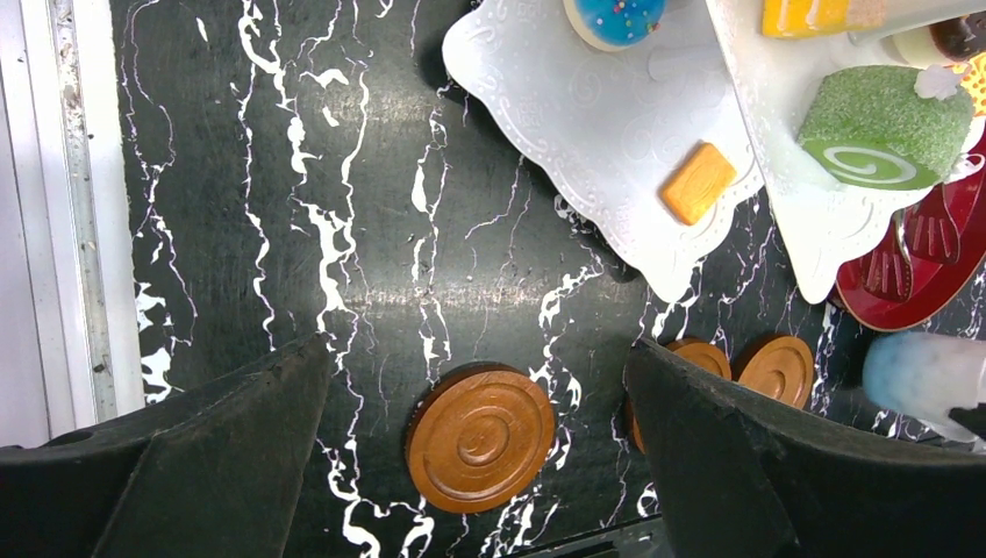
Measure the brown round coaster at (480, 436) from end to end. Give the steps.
Actual span ≈ 10.7 cm
Edge pixels: (423, 495), (534, 384)
Apparent span = √((534 - 423)² + (495 - 384)²) = 157 px
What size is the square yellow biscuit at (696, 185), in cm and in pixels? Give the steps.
Actual span ≈ 5.7 cm
Edge pixels: (673, 212), (723, 156)
Apparent span = √((723 - 673)² + (212 - 156)²) = 75 px
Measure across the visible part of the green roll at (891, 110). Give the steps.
Actual span ≈ 5.6 cm
Edge pixels: (862, 186), (909, 67)
Apparent span = √((909 - 862)² + (186 - 67)²) = 128 px
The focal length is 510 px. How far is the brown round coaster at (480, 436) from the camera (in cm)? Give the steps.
Distance from the camera = focal length · actual span / apparent span = 510 · 10.7 / 157 = 34.8 cm
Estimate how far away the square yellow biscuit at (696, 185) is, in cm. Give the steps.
Distance from the camera = focal length · actual span / apparent span = 510 · 5.7 / 75 = 38.8 cm
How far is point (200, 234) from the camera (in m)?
0.260
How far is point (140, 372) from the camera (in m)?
0.265
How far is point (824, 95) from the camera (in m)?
0.223
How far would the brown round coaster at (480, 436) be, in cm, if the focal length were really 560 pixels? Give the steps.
Distance from the camera = focal length · actual span / apparent span = 560 · 10.7 / 157 = 38.2 cm
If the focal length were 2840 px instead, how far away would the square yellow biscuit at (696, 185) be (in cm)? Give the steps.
Distance from the camera = focal length · actual span / apparent span = 2840 · 5.7 / 75 = 215.8 cm
